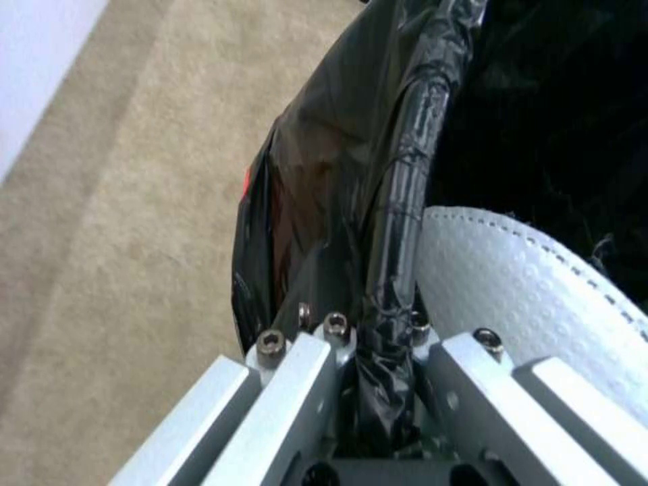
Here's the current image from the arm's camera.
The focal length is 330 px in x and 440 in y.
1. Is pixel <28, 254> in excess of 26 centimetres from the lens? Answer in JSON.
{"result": true}
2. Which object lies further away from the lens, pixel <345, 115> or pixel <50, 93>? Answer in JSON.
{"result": "pixel <50, 93>"}
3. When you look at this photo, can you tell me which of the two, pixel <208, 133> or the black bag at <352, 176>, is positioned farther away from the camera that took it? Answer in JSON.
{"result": "pixel <208, 133>"}
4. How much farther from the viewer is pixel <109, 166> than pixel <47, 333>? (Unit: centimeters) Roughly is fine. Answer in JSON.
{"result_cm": 14}
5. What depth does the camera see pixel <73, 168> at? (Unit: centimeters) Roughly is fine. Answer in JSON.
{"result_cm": 55}
